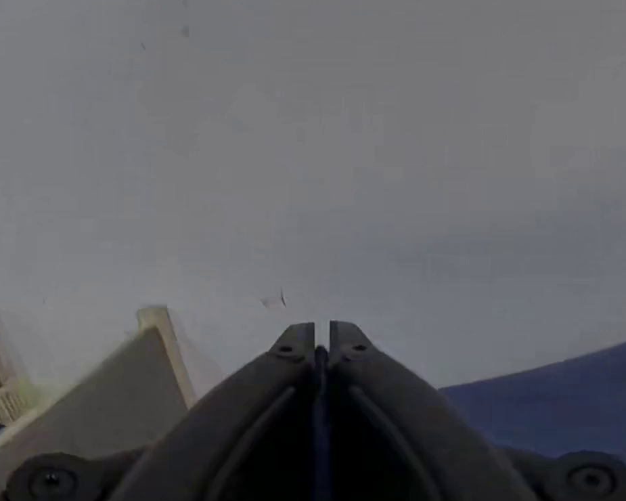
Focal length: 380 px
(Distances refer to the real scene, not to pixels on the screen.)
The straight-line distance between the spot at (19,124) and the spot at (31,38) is 9.1 inches.
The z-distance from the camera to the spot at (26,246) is 35.7 inches.
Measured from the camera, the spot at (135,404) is 26.9 inches away.
